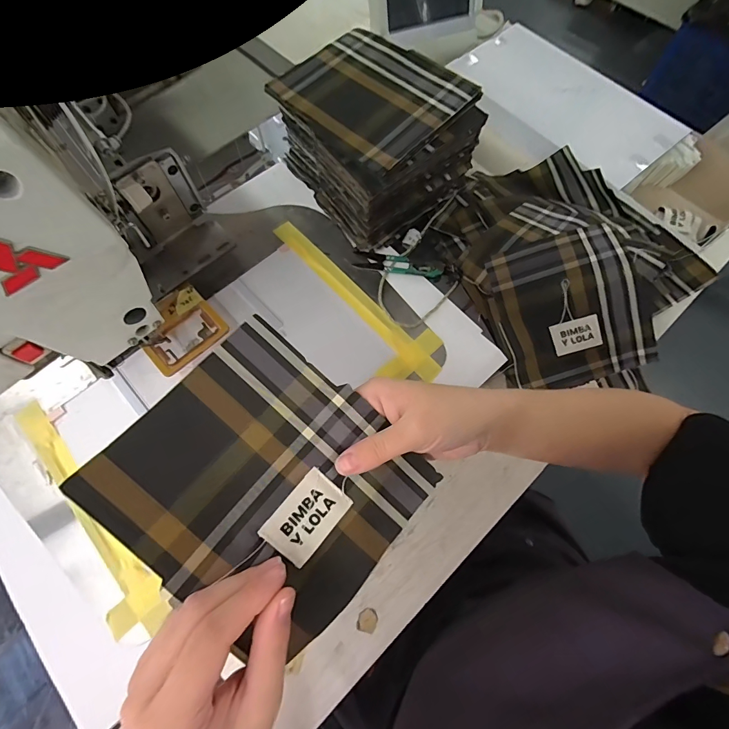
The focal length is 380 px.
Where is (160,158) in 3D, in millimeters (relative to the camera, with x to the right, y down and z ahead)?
(-195, -197, 363)

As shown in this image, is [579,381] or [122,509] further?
[579,381]

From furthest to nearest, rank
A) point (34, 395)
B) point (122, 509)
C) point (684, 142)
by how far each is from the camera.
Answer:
point (684, 142) → point (34, 395) → point (122, 509)

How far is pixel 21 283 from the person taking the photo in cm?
22.5

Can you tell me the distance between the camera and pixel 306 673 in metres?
0.333

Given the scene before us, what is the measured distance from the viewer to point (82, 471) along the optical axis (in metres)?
0.201

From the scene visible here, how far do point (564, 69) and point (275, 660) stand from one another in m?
0.711

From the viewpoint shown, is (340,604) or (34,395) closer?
(340,604)

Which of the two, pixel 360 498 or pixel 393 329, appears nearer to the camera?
pixel 360 498

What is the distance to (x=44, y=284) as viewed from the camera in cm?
23.7

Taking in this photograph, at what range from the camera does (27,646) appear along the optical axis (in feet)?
1.067

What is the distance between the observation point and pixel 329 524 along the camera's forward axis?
0.770 ft

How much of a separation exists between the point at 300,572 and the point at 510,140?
58.0 cm

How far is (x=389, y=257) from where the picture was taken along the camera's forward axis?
449 mm

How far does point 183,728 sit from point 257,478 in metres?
0.110

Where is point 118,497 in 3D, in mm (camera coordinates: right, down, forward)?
(-132, 71, 204)

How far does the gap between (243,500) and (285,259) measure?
310mm

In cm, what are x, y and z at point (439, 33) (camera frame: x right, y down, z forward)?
(10.9, -48.7, 55.9)

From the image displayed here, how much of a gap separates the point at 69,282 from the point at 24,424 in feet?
0.794

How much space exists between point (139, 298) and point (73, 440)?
0.193 meters

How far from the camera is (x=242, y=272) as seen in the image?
455 millimetres

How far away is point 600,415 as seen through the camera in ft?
1.000

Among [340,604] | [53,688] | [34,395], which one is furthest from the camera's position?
[34,395]
